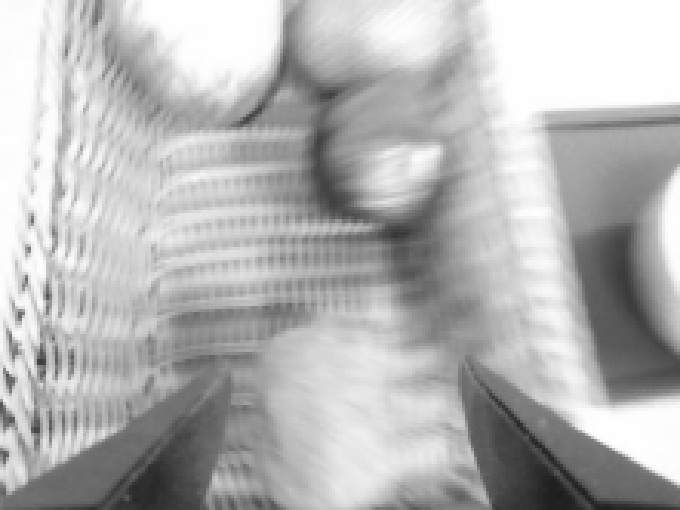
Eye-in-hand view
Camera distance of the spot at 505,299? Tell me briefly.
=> Approximately 193 millimeters.
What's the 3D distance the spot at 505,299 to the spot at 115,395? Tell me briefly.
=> Roughly 157 millimeters.
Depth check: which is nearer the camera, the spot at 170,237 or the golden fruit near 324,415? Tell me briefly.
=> The golden fruit near 324,415 is nearer the lens.
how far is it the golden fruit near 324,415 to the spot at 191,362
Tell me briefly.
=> Around 76 millimeters, point to point.
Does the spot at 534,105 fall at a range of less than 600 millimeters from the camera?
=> Yes
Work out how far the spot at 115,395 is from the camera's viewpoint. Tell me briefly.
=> I'd estimate 188 millimeters.
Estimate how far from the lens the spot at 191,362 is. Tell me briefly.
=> Roughly 211 millimeters from the viewpoint.
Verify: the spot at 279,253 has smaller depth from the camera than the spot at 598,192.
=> Yes
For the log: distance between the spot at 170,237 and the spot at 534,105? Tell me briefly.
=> Somewhere around 211 millimeters.
